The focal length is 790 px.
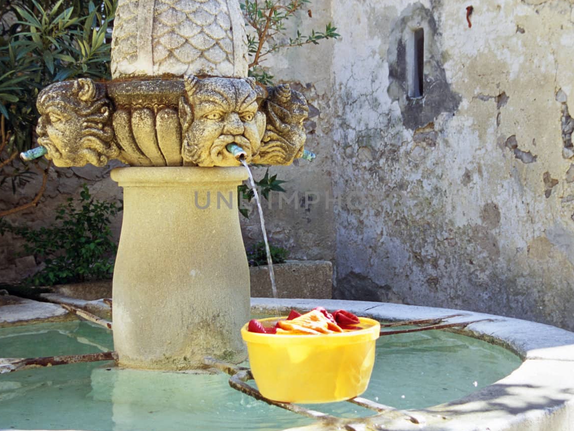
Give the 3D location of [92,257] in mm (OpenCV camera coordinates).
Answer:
(-1149, 249, 4693)

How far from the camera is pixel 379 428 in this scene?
5.87ft

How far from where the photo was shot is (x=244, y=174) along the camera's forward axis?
2.81 metres

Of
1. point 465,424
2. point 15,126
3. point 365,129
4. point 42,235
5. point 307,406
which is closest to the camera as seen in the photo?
point 465,424

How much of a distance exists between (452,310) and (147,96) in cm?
167

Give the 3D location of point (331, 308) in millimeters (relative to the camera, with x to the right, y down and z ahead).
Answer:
(196, 406, 3453)

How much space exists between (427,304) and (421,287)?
0.39 ft

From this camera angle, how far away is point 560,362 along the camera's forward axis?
2354 mm

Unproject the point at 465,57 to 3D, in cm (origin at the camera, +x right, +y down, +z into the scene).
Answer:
(112, -99, 491)

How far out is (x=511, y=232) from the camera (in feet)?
15.1

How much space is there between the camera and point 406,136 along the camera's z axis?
5.43 meters

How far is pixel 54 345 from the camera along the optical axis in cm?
325

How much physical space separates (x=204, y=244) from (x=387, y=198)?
3.13 m

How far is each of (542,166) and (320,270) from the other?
172 cm

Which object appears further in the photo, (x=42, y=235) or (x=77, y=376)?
(x=42, y=235)

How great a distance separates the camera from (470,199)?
491 centimetres

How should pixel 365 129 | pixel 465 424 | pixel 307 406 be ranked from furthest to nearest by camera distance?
pixel 365 129, pixel 307 406, pixel 465 424

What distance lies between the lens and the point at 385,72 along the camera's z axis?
5.62 m

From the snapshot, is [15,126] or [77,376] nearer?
[77,376]

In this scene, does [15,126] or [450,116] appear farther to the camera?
[450,116]

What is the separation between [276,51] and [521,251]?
8.17 feet

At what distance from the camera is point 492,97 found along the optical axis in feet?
15.4

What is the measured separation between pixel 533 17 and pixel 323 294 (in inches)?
89.8
